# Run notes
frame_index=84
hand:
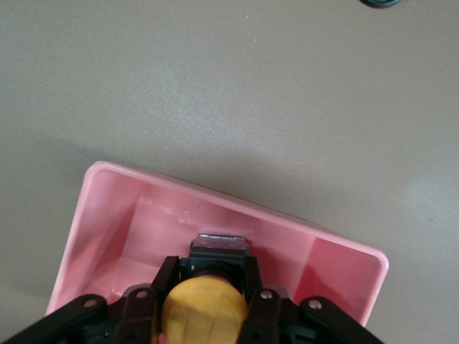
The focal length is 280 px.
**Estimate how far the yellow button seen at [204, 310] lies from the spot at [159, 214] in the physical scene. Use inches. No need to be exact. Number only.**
4

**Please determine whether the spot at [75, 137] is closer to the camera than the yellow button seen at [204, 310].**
no

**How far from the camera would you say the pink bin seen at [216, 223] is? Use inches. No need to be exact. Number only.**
8

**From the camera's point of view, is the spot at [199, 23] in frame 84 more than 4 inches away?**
yes

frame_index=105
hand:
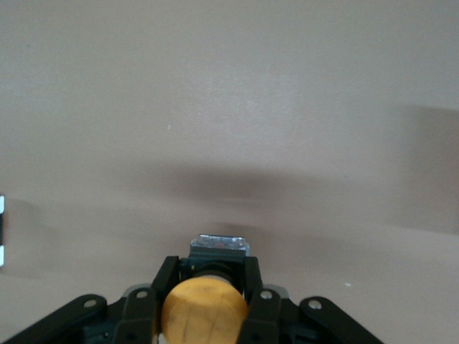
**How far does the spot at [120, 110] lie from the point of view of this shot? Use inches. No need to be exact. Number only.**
10

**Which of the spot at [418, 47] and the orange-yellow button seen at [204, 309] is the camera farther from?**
spot at [418, 47]

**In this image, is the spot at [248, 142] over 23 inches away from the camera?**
no

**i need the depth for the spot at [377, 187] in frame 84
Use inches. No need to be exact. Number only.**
8

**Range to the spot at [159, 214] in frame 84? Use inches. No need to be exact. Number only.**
8

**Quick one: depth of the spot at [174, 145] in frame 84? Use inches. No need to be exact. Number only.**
8

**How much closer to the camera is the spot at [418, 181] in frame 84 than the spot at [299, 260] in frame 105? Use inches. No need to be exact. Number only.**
3

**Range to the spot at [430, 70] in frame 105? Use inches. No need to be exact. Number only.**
10

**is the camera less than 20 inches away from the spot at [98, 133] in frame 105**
yes

